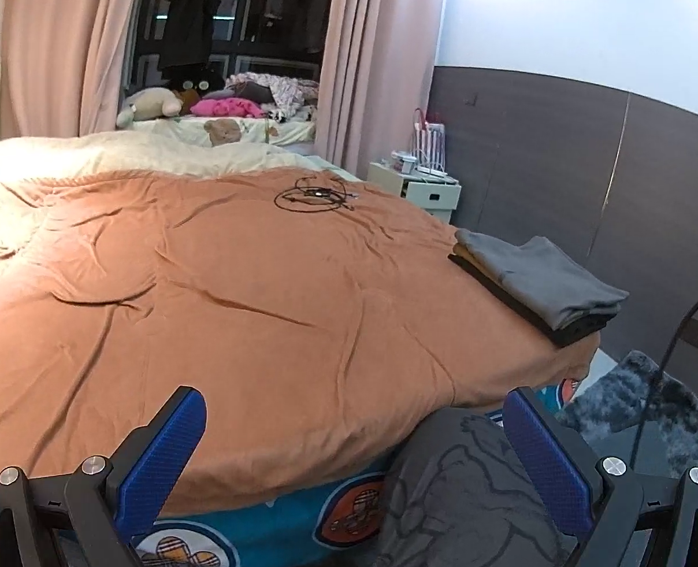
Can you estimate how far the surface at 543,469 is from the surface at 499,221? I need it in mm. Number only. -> 1954
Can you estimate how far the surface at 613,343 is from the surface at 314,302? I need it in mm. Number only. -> 1486
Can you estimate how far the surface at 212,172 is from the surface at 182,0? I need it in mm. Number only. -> 1370
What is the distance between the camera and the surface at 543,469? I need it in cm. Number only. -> 7.9
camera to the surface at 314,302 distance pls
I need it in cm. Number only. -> 58.3
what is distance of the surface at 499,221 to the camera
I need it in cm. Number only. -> 182.6
